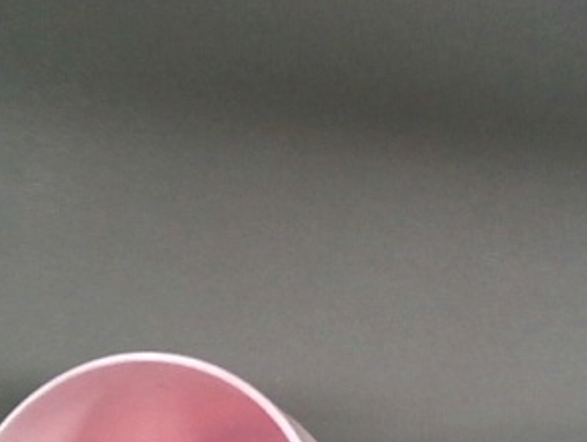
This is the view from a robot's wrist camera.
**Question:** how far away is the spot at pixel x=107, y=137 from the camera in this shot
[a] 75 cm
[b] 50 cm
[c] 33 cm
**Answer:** c

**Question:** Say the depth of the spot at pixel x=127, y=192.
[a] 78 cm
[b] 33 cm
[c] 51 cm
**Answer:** b

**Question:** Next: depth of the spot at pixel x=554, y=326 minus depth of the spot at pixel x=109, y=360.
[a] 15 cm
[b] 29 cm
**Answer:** a

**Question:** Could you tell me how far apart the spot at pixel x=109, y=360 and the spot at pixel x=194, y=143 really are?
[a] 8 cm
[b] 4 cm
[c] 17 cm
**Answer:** c

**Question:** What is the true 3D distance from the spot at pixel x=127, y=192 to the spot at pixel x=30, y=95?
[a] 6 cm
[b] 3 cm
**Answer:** a

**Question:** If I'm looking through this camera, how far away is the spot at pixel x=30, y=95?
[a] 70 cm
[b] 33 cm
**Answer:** b

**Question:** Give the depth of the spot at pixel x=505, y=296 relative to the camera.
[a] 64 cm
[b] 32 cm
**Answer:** b

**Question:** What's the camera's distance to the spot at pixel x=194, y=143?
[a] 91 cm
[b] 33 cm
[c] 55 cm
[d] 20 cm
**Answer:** b

